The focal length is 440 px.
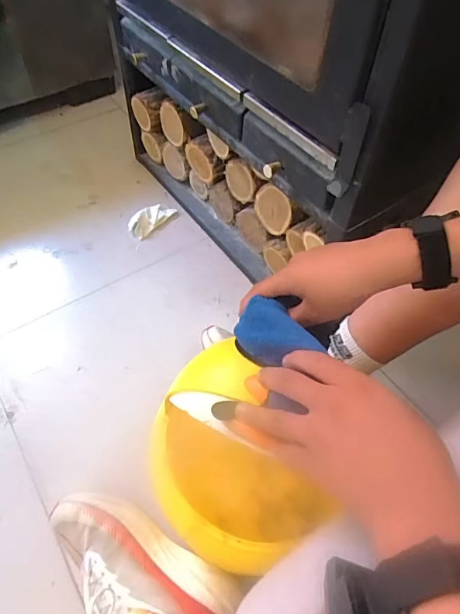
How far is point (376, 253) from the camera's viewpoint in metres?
0.38

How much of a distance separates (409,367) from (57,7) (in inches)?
47.02

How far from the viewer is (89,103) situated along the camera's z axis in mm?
1250

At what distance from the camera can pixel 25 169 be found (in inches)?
42.85

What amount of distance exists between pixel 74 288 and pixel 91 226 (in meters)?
0.16

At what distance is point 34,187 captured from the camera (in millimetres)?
1096

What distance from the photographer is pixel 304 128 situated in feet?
1.90

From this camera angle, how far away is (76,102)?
1.24 meters

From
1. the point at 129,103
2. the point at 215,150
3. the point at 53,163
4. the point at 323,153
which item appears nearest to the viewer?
the point at 323,153

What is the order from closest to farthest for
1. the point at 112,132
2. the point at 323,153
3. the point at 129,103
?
the point at 323,153 < the point at 129,103 < the point at 112,132

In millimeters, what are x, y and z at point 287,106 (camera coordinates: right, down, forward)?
(76, -267, 585)

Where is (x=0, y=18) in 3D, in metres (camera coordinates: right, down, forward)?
(-0.534, -0.672, 0.996)

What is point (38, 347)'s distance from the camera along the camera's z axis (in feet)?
2.69

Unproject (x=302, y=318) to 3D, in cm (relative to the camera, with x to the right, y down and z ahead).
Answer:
(6.7, 1.0, 41.7)

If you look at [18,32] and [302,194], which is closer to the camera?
[302,194]

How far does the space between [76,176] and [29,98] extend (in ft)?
0.81

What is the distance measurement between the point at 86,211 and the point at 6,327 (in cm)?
32.7

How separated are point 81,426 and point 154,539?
248mm

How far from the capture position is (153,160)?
1105 mm

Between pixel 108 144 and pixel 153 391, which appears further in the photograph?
pixel 108 144

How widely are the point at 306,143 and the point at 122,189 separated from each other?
0.63 meters

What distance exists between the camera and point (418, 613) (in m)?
0.21

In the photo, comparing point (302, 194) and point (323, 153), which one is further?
point (302, 194)
